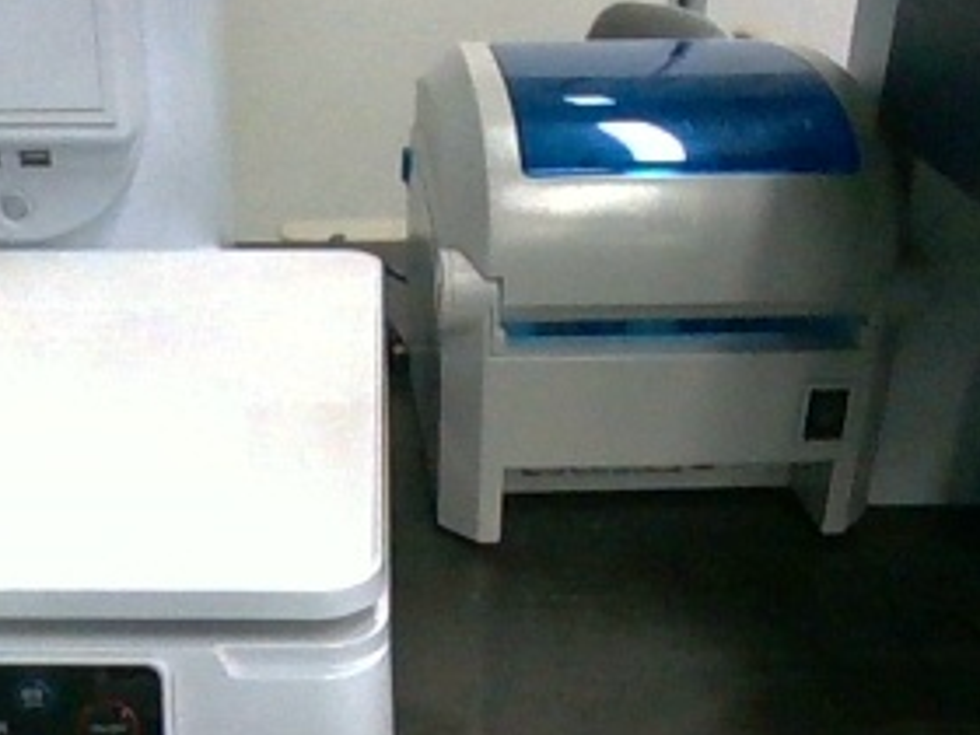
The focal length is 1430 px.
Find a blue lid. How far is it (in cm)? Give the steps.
Position in the image: (600, 106)
Edge pixels: (512, 106), (841, 106)
Apparent span = 841 − 512 = 329 px
True span ≈ 12.2 cm
Depth = focal length × true span / apparent span = 1430 × 12.2 / 329 = 53.0 cm
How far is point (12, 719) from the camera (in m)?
0.386
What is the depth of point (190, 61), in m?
0.650
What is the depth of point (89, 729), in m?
0.388
